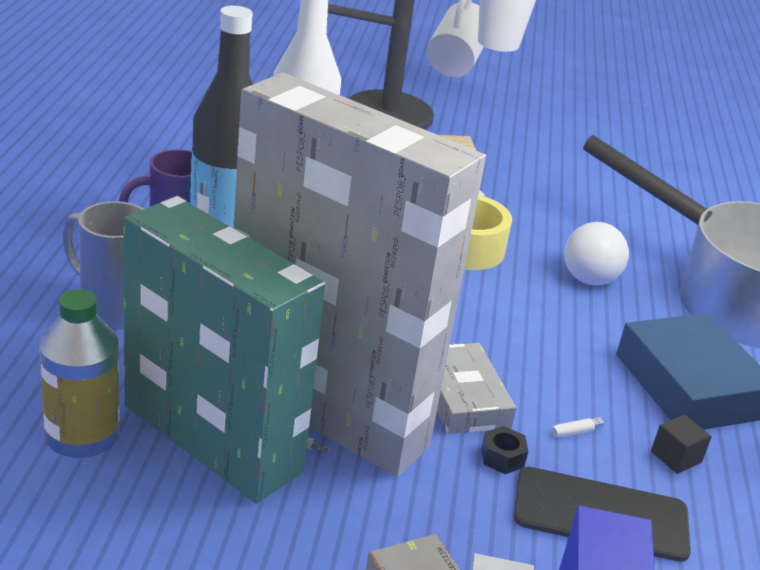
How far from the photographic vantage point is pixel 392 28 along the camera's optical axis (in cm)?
156.0

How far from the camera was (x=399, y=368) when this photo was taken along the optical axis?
947 millimetres

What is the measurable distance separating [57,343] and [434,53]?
936 mm

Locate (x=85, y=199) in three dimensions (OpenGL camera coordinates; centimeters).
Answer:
(-35.2, 10.1, -133.8)

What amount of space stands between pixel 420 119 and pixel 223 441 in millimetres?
780

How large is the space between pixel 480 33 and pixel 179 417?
77.9cm

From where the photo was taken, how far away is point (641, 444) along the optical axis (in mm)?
1084

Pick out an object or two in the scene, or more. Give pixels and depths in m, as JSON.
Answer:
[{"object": "nut", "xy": [510, 453], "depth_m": 1.018}, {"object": "bottle", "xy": [80, 379], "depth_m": 0.929}]

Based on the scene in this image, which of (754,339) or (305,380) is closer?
(305,380)

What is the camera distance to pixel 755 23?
2209 mm

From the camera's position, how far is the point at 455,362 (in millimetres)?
1113

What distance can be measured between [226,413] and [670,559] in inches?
15.63

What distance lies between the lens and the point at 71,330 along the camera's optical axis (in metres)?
0.92

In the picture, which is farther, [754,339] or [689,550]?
[754,339]

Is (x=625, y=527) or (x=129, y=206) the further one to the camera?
(x=129, y=206)

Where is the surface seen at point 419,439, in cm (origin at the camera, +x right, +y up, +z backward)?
(3.6, -13.9, -101.1)

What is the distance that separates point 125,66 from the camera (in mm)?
1674

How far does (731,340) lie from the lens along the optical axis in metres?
1.18
